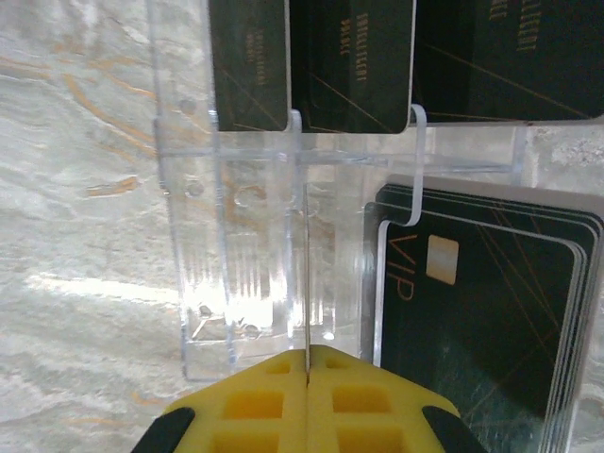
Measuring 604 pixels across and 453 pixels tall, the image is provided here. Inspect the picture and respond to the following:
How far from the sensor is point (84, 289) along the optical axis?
18.0 cm

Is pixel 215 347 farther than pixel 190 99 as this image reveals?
Yes

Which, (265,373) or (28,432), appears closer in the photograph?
(265,373)

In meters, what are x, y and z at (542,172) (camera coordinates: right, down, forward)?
(0.120, -0.028, 0.184)

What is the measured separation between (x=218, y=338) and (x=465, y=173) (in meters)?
0.151

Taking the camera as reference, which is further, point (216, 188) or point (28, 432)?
point (28, 432)

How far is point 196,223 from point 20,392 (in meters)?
0.133

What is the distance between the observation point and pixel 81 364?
0.623ft

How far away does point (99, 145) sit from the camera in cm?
16.3

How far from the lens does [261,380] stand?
7.4 centimetres

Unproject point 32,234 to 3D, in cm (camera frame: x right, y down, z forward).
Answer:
(-12.7, 0.4, 17.1)

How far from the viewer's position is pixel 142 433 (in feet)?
0.667

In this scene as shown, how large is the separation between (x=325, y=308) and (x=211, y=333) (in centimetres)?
6.0

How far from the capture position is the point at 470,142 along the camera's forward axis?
0.177 metres

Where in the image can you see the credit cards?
(481,321)

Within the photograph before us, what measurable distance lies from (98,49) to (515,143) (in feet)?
0.638

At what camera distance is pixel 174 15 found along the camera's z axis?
0.152 meters

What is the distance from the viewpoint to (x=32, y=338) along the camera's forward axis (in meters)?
0.184

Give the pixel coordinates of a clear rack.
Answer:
(236, 283)
